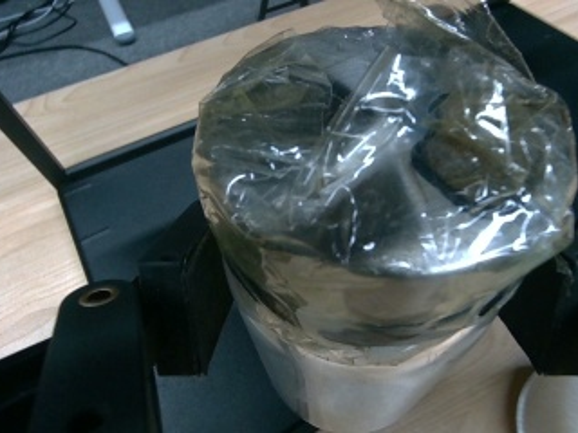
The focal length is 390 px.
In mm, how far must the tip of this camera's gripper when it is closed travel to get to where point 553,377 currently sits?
147

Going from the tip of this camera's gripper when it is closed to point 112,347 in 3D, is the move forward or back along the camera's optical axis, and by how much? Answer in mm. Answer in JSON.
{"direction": "back", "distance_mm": 50}

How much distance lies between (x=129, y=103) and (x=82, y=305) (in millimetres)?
278

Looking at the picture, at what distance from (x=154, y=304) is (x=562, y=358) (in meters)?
0.083

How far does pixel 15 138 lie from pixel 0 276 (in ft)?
0.252

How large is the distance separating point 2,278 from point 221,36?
254 mm

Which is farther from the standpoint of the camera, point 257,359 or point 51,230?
point 51,230

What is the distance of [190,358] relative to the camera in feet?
0.261

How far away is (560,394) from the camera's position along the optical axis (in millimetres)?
172

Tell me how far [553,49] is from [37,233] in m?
0.409

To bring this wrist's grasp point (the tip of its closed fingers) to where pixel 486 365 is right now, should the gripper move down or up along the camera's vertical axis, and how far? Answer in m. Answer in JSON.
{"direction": "down", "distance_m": 0.071}

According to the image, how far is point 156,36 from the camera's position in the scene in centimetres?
156.5

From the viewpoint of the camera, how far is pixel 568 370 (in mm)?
77

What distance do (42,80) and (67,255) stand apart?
147.9 cm

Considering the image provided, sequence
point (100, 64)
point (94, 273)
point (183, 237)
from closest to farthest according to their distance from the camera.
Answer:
point (183, 237), point (94, 273), point (100, 64)

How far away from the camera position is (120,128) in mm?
298

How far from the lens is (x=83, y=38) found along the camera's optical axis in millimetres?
1565

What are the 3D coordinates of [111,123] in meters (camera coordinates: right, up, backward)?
(-0.130, 0.068, -0.301)

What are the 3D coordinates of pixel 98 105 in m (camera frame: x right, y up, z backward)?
(-0.144, 0.085, -0.313)

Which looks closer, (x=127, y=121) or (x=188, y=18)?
(x=127, y=121)

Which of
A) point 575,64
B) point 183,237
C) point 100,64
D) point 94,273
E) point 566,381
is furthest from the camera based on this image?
point 100,64

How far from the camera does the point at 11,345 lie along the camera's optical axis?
0.207m

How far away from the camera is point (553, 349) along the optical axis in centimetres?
7.5

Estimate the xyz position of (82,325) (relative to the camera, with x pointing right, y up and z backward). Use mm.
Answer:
(-32, -17, -65)

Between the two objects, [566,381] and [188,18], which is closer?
[566,381]

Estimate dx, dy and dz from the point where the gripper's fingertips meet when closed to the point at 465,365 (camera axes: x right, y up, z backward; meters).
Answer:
(0.065, -0.071, -0.074)

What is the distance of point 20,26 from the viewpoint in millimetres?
1621
